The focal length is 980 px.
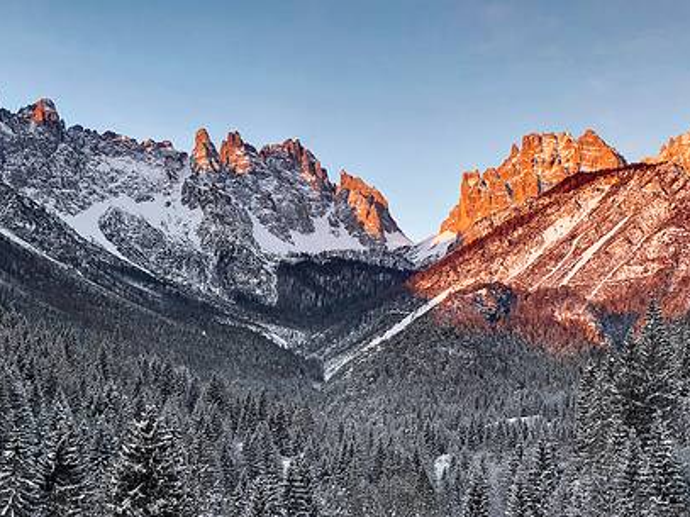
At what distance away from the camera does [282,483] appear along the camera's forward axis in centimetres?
8049

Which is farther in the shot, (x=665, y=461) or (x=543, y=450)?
(x=543, y=450)

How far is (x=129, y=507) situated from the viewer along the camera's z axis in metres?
38.1

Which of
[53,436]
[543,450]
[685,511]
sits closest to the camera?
[685,511]

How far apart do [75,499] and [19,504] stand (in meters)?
5.09

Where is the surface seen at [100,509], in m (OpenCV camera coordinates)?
(-10.63, 11.09, 45.16)

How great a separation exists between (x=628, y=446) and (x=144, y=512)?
30.1 meters

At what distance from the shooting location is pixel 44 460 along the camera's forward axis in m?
60.9

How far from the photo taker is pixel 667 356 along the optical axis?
224 feet

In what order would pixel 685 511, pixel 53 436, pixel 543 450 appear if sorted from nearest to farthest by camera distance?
pixel 685 511, pixel 53 436, pixel 543 450

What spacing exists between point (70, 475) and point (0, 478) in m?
3.79

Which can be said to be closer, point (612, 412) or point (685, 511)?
point (685, 511)

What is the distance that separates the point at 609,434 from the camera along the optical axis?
212 ft

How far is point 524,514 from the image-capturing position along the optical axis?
72214mm

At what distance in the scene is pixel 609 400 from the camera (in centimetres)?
6752

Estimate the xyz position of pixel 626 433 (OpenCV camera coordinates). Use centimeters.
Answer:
(1839, 1146, 6232)

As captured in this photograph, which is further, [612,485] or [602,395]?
[602,395]

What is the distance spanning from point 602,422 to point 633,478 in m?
14.7

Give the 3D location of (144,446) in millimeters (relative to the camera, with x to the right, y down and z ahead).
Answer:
(-7494, 7166, 38672)

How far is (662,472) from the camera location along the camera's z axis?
5368 centimetres

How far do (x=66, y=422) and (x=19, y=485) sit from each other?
558 inches

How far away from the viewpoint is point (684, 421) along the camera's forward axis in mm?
68233

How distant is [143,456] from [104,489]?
8.24 m
